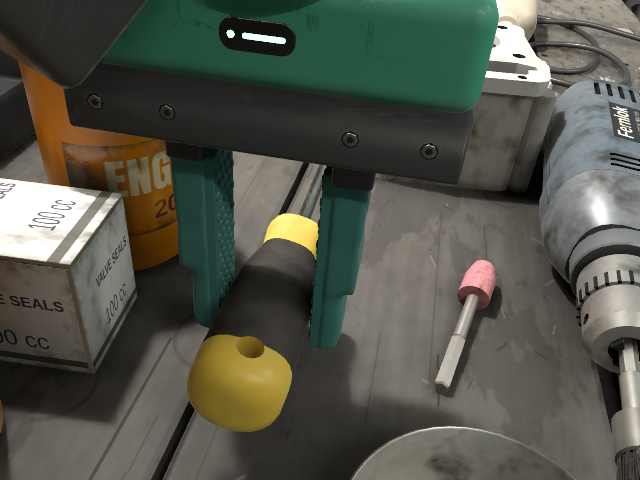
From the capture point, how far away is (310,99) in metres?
0.152

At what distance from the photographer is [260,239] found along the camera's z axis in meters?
0.338

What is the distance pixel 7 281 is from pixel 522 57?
0.331m

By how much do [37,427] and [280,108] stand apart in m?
0.164

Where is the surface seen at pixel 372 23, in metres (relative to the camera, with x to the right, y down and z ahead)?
(0.012, -0.050, 0.137)

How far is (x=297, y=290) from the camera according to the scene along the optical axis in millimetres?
215

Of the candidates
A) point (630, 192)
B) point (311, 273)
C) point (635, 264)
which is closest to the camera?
point (311, 273)

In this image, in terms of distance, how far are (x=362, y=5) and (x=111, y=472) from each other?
18.2cm

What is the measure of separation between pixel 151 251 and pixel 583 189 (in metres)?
0.219

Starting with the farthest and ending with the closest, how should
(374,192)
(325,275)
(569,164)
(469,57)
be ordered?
(374,192) → (569,164) → (325,275) → (469,57)

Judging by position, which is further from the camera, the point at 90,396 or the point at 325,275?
the point at 90,396

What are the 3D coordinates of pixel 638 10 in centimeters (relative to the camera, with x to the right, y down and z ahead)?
(65.3, -47.1, 121.9)

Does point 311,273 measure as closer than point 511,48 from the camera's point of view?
Yes

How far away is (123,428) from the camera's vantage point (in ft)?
0.763

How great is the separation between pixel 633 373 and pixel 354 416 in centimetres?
11.0

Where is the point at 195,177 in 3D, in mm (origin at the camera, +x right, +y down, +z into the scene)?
(-39, -20, 187)

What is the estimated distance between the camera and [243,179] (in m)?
0.389

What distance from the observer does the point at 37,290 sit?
22.7cm

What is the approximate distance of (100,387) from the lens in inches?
9.74

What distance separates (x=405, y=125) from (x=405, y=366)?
0.147m

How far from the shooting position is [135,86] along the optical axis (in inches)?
6.25

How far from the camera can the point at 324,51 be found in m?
0.143

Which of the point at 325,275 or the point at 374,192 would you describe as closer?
the point at 325,275
